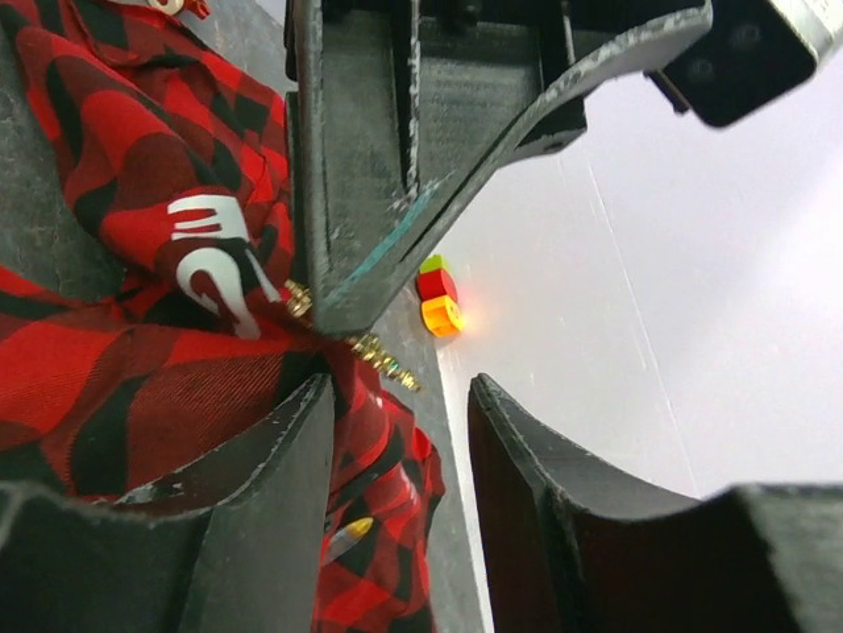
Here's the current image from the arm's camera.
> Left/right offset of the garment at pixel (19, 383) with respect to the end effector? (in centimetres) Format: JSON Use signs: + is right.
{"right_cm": -11.2}
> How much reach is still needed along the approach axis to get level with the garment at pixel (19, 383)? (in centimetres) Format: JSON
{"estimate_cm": 0.9}
